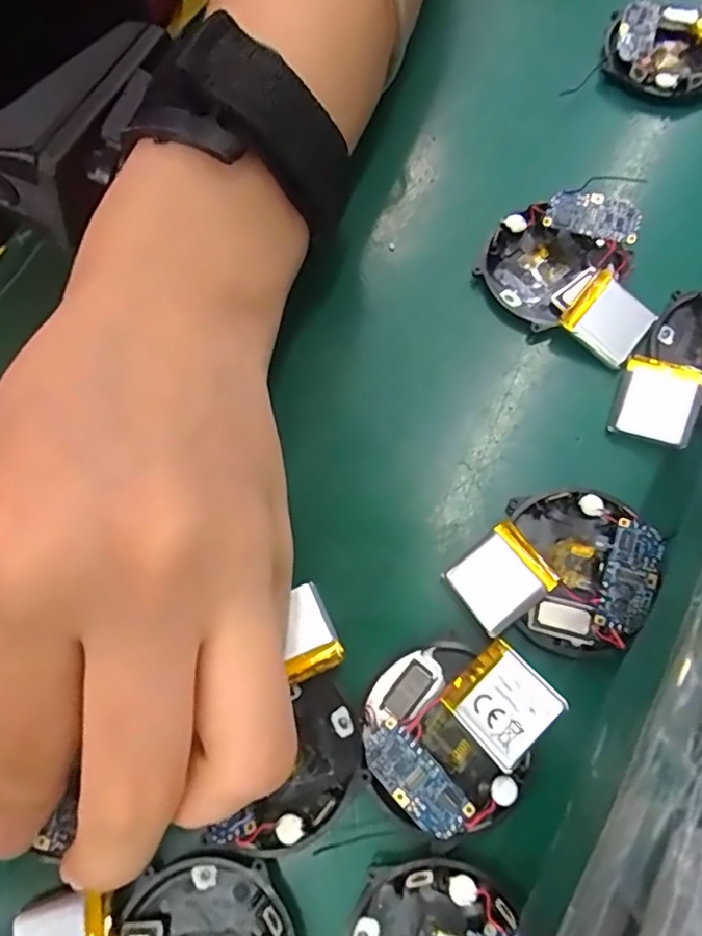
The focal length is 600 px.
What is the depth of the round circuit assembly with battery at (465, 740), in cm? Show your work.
Endpoints: (525, 661), (390, 802)
Actual size ≈ 4.6 cm
Apparent size = √((525 − 390)² + (802 − 661)²) = 195 px
Depth = focal length × actual size ÷ apparent size = 600 × 4.6 ÷ 195 = 14.2 cm
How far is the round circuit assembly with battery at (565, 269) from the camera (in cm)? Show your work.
Endpoints: (492, 233), (657, 318)
Actual size ≈ 5.6 cm
Apparent size = √((657 − 492)² + (318 − 233)²) = 186 px
Depth = focal length × actual size ÷ apparent size = 600 × 5.6 ÷ 186 = 18.1 cm
